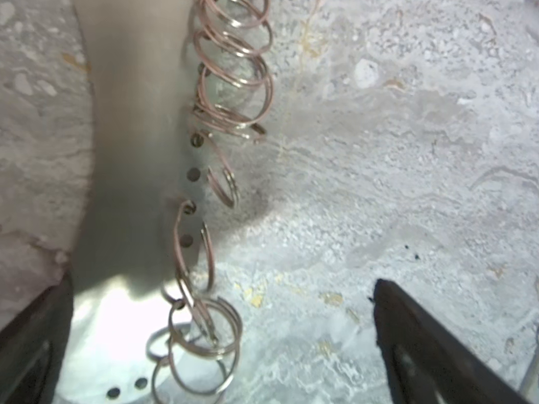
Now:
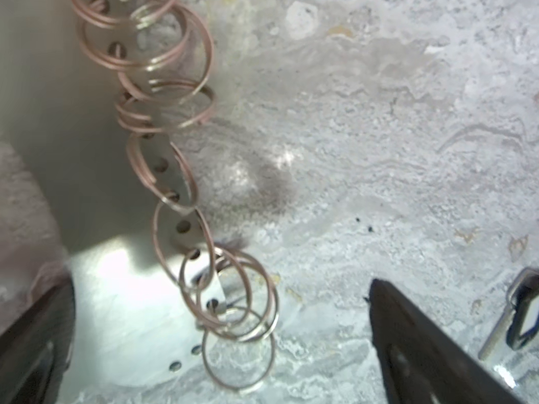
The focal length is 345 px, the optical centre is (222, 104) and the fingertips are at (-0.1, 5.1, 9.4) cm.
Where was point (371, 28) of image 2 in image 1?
[416, 82]
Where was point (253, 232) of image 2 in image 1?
[322, 251]
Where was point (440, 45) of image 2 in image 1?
[468, 97]
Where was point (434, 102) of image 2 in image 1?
[465, 145]
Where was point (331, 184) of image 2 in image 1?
[385, 212]
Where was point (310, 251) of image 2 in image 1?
[367, 274]
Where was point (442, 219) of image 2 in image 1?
[476, 252]
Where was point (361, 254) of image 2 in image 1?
[409, 280]
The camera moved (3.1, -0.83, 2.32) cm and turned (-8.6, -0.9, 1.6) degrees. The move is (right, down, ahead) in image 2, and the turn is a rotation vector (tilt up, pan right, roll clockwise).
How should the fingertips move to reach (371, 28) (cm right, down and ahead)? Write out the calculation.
Same point in image 1: (416, 82)
Lens distortion: small
Corrected for the turn = (416, 82) rotated by (8.6, 0.9, -1.6) degrees = (426, 23)
Disparity in x = 426 - 371 = 55 px
Pixels from centre = 426 - 222 = 204 px
Depth = (focal length × move right - pixels from centre × move ahead) / disparity = (345 × 3.1 - 204 × 2.32) / 55 = (1069.5 - 473.28) / 55 = 596.22 / 55 = 10.8 cm
Right of the camera ≈ 4.7 cm
Down from the camera ≈ -2.2 cm
From the fingertips = (right, down, depth) - fingertips = (4.7, -2.2, 10.8) - (-0.1, 5.1, 9.4) = (4.8, -7.3, 1.4) cm
Would the fingertips close on that exact spot? no
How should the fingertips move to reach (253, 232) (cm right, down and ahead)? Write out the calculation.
Same point in image 1: (322, 251)
Lens distortion: small
Corrected for the turn = (322, 251) rotated by (8.6, 0.9, -1.6) degrees = (326, 191)
Disparity in x = 326 - 253 = 73 px
Pixels from centre = 326 - 222 = 104 px
Depth = (focal length × move right - pixels from centre × move ahead) / disparity = (345 × 3.1 - 104 × 2.32) / 73 = (1069.5 - 241.28) / 73 = 828.22 / 73 = 11.3 cm
Right of the camera ≈ 1.0 cm
Down from the camera ≈ 4.0 cm
From the fingertips = (right, down, depth) - fingertips = (1.0, 4.0, 11.3) - (-0.1, 5.1, 9.4) = (1.1, -1.1, 1.9) cm
Would the fingertips close on that exact spot? no
